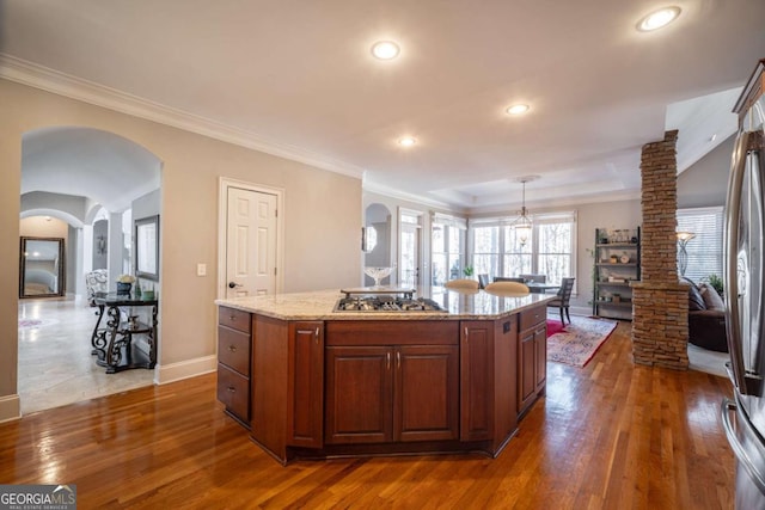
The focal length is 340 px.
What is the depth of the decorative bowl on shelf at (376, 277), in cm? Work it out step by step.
Edges: (363, 271), (393, 271)
Actual size ≈ 26.4 cm
Size in the image = 393 - 363 = 30 px
Distance = focal length × actual size / size in the image = 340 × 26.4 / 30 = 299.2 cm
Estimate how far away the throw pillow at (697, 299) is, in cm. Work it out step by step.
Edges: (692, 285), (698, 310)
Actual size ≈ 37.7 cm
Size in the image = √((698 - 692)² + (310 - 285)²) = 26 px
Distance = focal length × actual size / size in the image = 340 × 37.7 / 26 = 493.0 cm
